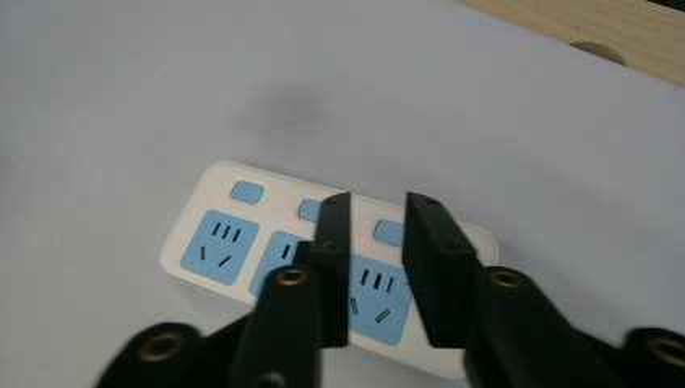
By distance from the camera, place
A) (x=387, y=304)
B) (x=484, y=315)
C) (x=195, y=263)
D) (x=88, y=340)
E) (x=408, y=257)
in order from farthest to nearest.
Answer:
(x=88, y=340)
(x=195, y=263)
(x=387, y=304)
(x=408, y=257)
(x=484, y=315)

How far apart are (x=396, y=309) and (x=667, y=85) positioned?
0.219 m

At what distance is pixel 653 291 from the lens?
0.558 feet

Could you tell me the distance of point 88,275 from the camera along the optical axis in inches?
8.76

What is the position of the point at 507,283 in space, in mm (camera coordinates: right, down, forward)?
(33, 18, 70)

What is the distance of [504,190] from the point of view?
203mm

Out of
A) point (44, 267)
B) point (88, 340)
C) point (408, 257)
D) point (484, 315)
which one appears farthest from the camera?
point (44, 267)

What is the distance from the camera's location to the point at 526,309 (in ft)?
0.203

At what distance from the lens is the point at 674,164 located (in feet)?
0.634

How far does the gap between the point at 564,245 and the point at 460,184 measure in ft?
0.205

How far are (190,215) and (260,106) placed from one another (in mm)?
102

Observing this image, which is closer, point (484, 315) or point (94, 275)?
point (484, 315)

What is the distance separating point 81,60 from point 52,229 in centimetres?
16.6

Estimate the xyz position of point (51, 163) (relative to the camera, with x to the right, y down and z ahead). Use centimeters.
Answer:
(-22.3, -2.4, 26.8)

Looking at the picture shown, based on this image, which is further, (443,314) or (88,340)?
(88,340)

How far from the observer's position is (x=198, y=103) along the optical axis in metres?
0.271

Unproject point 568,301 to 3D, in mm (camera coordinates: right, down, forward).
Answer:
(113, 54, 175)

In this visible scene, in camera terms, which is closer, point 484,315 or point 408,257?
point 484,315

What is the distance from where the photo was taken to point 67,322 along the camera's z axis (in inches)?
8.31

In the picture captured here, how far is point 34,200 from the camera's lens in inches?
10.04

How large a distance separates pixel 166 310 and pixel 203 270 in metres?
0.049

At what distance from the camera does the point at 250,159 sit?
241 millimetres

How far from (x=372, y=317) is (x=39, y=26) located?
1.401 ft
